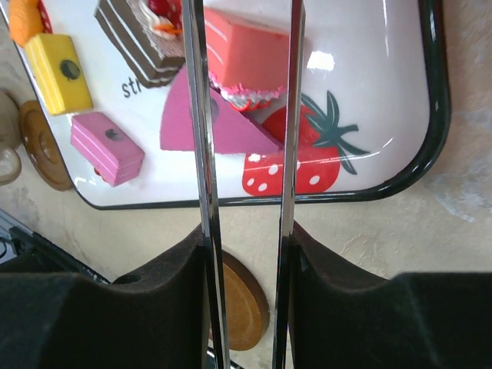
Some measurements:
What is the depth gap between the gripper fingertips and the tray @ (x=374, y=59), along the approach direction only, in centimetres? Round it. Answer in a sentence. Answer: For the fingertips to be even with the tray, the arm must advance 6cm.
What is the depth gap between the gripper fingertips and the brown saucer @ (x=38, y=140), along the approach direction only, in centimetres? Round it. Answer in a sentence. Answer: For the fingertips to be even with the brown saucer @ (x=38, y=140), the arm must advance 19cm.
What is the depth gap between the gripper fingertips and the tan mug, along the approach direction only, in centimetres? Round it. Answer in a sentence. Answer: For the fingertips to be even with the tan mug, the arm must advance 16cm.
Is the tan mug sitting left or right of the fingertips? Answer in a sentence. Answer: The tan mug lies to the gripper's left.
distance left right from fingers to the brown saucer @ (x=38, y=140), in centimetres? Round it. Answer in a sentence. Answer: With respect to the gripper tips, the lateral displacement of the brown saucer @ (x=38, y=140) is 26cm left.
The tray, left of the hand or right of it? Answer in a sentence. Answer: From the hand's current position, the tray is to the right.
